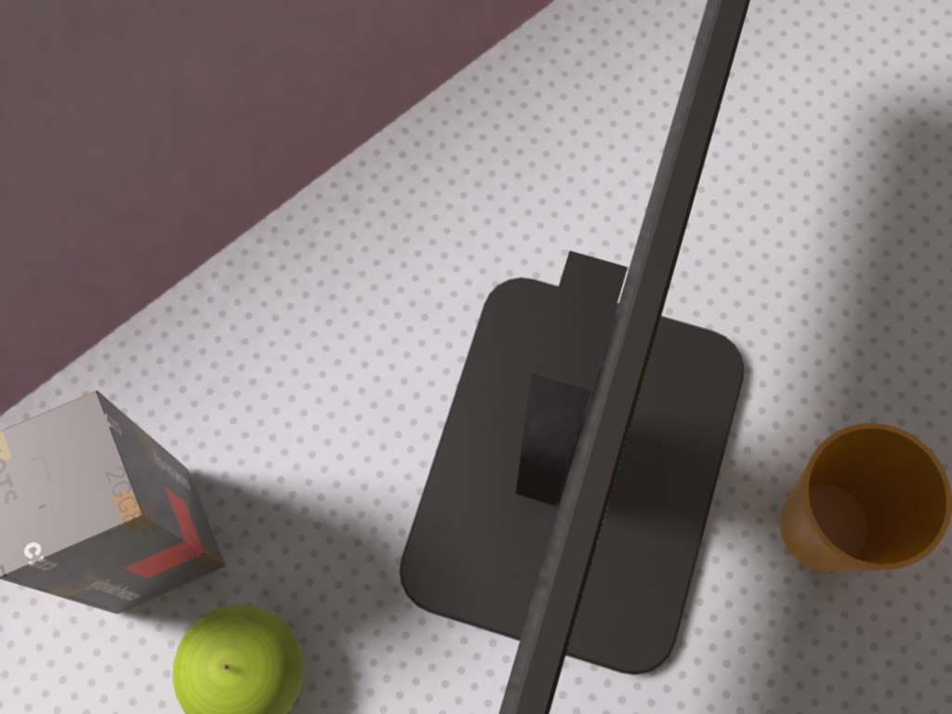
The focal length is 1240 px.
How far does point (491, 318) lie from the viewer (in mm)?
786

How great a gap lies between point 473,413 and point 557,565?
489 millimetres

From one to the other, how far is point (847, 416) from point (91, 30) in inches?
24.00

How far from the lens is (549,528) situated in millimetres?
748

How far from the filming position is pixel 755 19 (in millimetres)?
857

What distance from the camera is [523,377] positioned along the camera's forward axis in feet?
2.541

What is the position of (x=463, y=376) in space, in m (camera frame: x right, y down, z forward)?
(-0.008, 0.013, 0.775)

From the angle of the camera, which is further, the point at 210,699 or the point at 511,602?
the point at 511,602

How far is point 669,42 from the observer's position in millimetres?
853

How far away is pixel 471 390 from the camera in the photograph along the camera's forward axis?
77.2 cm

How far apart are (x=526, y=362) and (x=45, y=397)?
0.305m

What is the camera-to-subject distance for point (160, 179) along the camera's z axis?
1160 millimetres

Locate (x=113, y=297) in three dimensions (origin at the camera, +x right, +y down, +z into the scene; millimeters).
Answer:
(-374, -61, 1279)

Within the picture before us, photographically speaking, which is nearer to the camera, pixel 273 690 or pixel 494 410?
pixel 273 690

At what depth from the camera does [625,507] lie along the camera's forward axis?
29.57 inches

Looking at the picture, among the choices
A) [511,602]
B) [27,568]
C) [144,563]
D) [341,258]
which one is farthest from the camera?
[341,258]

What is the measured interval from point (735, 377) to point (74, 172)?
60.2 centimetres
